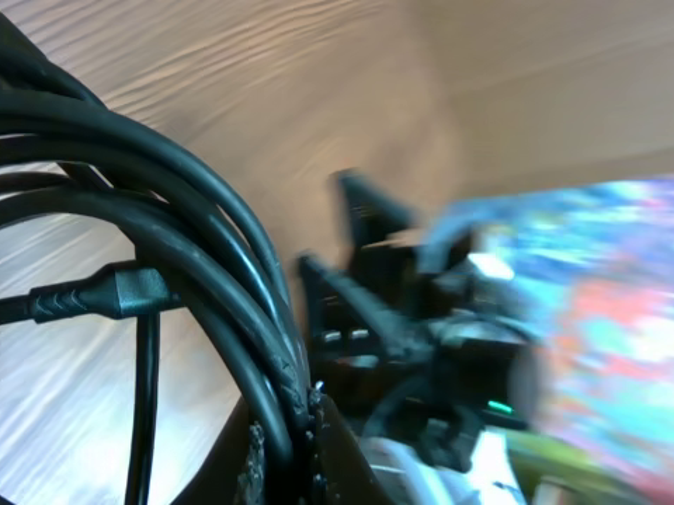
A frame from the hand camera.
The spot at x=410, y=291 and the spot at x=593, y=264: which one is nearer to the camera?
The spot at x=410, y=291.
Give me the range from the camera to the spot at x=671, y=480.
1235 millimeters.
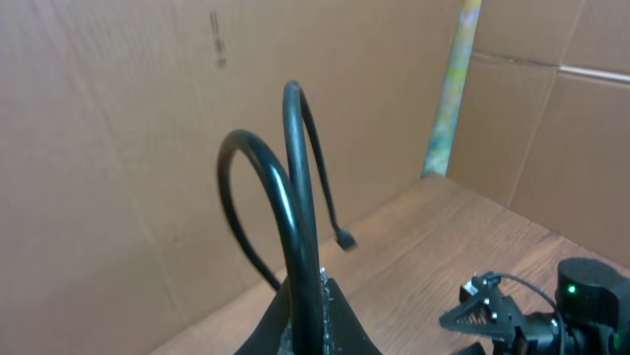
The spot at x=416, y=200 and the spot at x=366, y=278: which one is nearer to the camera?
The spot at x=366, y=278.
Give me the range from the camera to the spot at x=257, y=101.
558 millimeters.
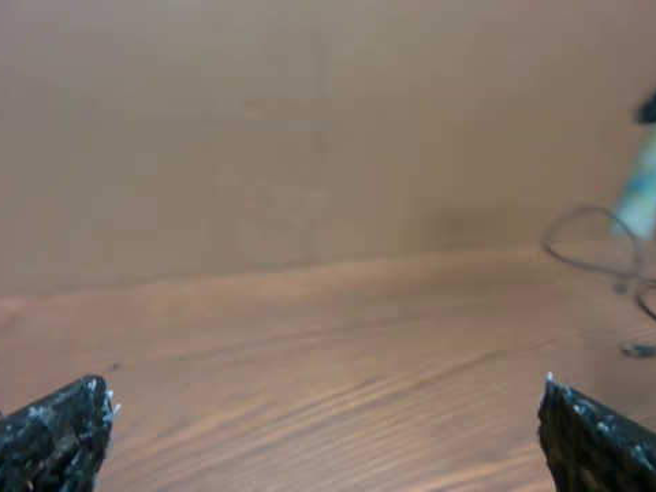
The spot at x=269, y=94 and the spot at x=450, y=222: which one is nearer to the camera?
The spot at x=269, y=94.
Give me the range from the camera to the spot at x=495, y=417.
421 millimeters.
